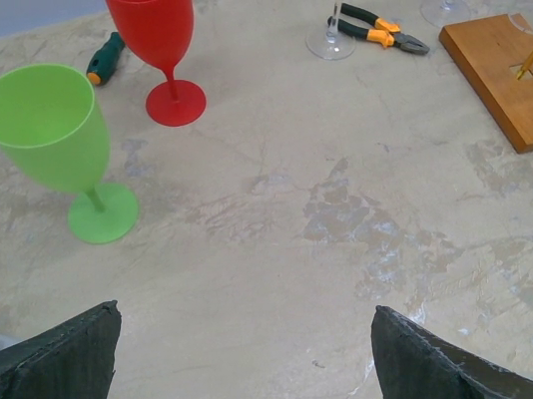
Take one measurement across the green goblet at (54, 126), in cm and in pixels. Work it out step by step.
True size ≈ 18.0 cm
Edges: (8, 73), (136, 220)
Apparent size = √((136 − 8)² + (220 − 73)²) = 195 px
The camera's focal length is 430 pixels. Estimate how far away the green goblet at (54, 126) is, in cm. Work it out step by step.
Distance from the camera = focal length × true size / apparent size = 430 × 18.0 / 195 = 39.7 cm
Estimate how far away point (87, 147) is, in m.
0.328
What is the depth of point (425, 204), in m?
0.482
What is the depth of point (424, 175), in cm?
50.0
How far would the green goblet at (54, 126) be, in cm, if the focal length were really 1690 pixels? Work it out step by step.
Distance from the camera = focal length × true size / apparent size = 1690 × 18.0 / 195 = 156.0 cm
